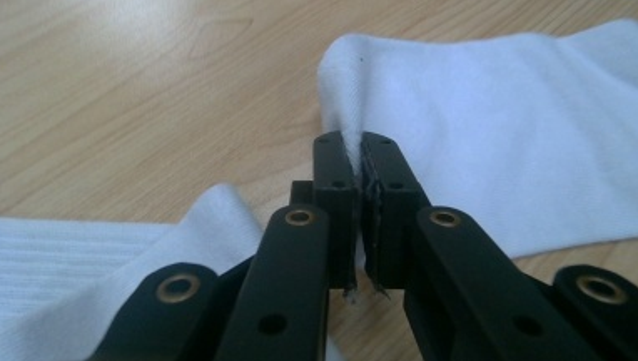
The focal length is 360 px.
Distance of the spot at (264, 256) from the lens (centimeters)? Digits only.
6.5

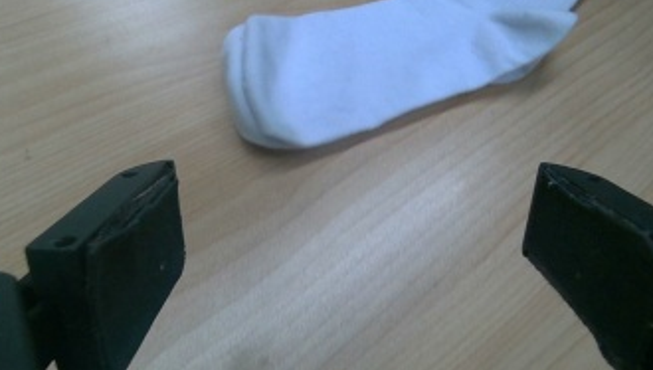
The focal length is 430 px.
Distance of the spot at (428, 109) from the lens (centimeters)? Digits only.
21.9

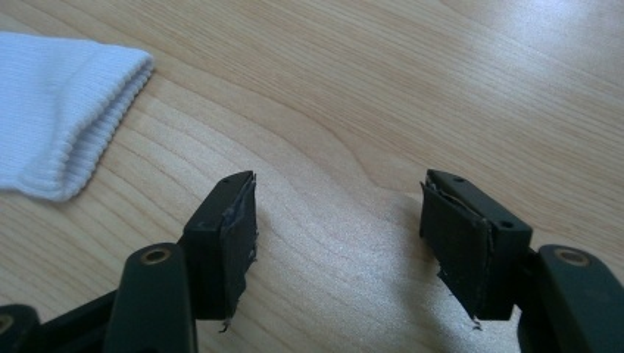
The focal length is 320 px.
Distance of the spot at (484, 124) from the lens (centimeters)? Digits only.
12.8

